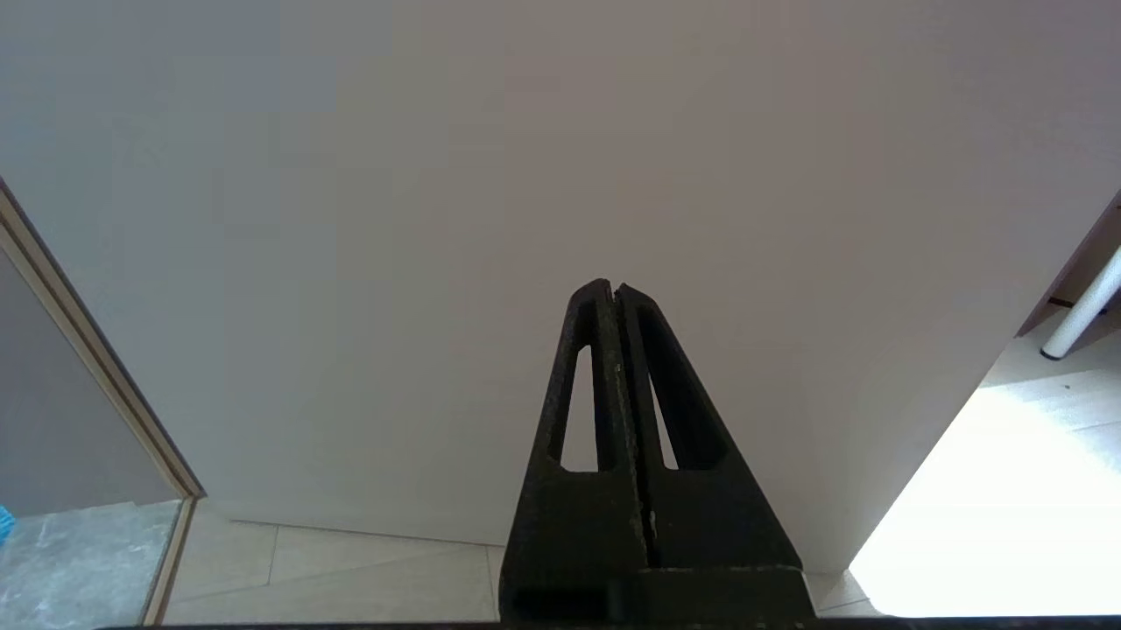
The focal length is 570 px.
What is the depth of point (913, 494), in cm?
98.4
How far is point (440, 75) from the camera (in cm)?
41.3
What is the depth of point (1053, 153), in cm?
40.2
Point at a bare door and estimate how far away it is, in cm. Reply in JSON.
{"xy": [560, 176], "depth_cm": 45.8}
